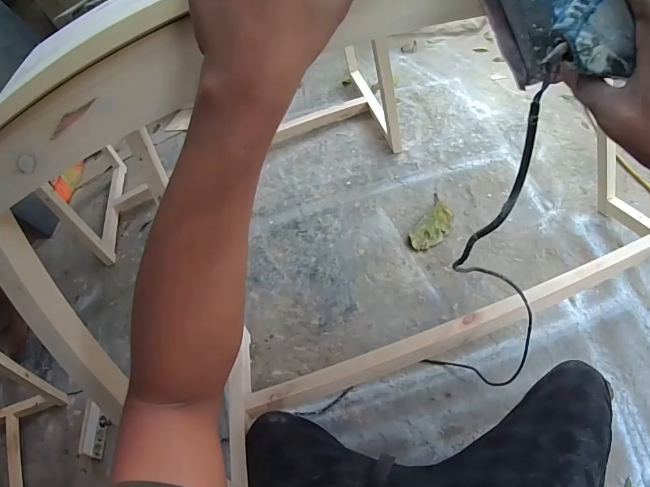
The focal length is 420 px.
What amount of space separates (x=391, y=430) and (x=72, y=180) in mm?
1795

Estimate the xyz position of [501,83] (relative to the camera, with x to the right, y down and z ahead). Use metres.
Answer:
(0.690, -0.662, 1.500)

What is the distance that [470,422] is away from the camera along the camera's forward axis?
834 mm

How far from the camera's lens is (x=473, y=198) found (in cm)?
118.7

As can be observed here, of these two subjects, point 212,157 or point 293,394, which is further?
point 293,394

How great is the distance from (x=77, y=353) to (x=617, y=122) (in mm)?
509

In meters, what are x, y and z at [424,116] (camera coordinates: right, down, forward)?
(0.347, -0.459, 1.427)

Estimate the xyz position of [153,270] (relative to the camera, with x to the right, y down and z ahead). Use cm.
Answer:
(-12.1, 1.7, 27.6)

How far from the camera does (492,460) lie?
0.544 m

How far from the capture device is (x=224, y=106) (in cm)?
23.6

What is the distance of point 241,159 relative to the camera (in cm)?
24.5

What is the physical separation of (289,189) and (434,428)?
87.4 centimetres

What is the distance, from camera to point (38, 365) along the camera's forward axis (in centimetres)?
121.1

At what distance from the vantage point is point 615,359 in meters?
0.804

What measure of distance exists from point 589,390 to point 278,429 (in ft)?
1.804

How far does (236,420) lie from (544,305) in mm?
720

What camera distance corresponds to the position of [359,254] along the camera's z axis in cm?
116.3

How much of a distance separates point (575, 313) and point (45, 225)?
2.055 metres

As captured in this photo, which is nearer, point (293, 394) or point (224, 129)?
point (224, 129)

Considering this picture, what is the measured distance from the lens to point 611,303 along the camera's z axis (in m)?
0.892
